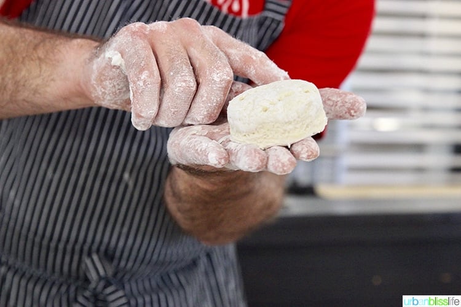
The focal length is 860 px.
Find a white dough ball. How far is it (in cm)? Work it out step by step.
Pixel: (276, 114)
Edge pixels: (228, 123), (322, 105)
Span in pixels = √((322 - 228)² + (123 - 105)²) = 96 px
Real span ≈ 6.5 cm
Depth = focal length × real span / span in pixels = 860 × 6.5 / 96 = 58.2 cm
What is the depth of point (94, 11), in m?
0.738
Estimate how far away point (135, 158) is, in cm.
76.0
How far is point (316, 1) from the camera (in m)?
0.796
